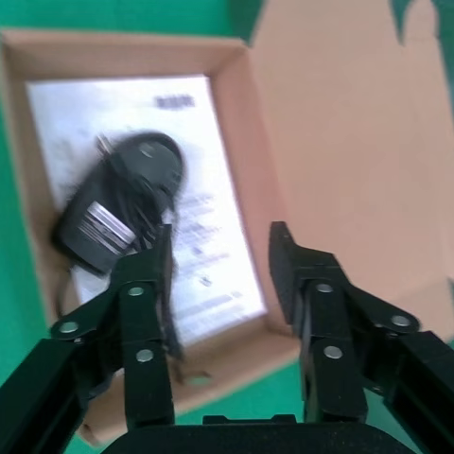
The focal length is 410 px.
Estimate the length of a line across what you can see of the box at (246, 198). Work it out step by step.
Actual size ≈ 24.8 cm
Edges: (213, 39), (282, 365)
Size in the image = √((282 − 213)² + (365 − 39)²) = 333 px
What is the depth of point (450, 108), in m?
0.437
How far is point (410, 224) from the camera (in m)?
0.384
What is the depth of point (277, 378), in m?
0.352
